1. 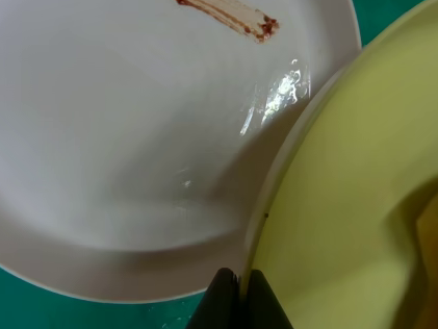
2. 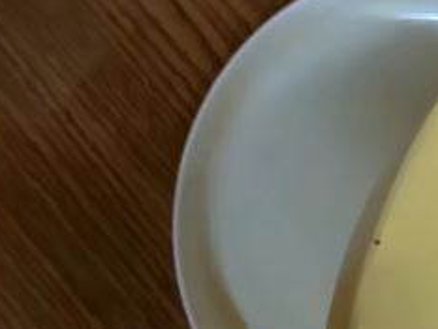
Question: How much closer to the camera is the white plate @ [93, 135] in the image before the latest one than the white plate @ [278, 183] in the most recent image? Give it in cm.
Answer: 6.5 centimeters.

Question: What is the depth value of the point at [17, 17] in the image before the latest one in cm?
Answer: 15.5 centimeters.

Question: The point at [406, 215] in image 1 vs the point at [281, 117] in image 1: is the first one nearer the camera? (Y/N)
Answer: Y.

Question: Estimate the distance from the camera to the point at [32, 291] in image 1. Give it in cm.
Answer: 15.9 centimeters.

